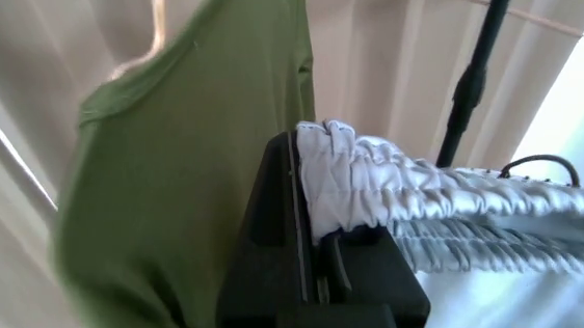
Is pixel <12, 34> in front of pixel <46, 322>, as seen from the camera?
yes
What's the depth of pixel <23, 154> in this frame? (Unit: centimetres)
56.7 cm
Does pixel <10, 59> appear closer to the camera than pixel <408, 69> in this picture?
yes
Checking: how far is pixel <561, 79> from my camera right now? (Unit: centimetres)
100.6 cm
